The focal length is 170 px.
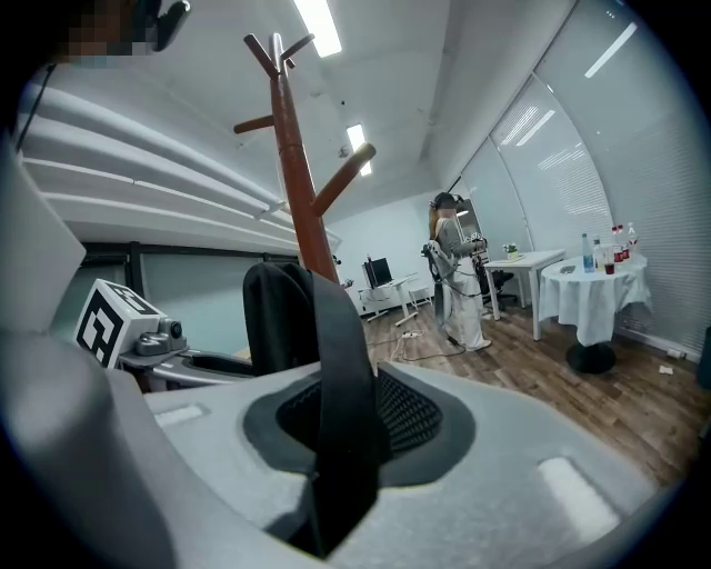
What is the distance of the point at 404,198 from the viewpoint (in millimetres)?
3902

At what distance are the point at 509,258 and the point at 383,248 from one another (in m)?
2.83

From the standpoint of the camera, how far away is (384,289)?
388.6cm

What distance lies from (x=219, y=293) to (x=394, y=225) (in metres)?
3.79

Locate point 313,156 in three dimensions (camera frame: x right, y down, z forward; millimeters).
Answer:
(-838, -2327, 2622)

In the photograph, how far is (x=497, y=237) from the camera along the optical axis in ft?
7.59

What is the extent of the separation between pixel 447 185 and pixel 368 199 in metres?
1.98

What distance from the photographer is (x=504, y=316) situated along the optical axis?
74.77 inches

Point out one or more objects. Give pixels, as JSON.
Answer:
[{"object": "clothing", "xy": [332, 366]}]

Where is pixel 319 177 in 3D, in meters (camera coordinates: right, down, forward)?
(-0.878, -2.313, 3.304)

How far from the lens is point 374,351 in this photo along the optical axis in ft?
7.59

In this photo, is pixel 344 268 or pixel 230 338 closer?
pixel 230 338

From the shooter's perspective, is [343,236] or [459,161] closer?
[459,161]

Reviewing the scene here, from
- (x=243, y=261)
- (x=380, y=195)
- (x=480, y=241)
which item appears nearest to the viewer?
(x=480, y=241)

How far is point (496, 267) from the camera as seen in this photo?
161.6cm

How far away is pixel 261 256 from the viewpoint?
2.39 m

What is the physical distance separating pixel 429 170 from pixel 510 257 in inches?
135.57

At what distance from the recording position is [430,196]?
3774 millimetres
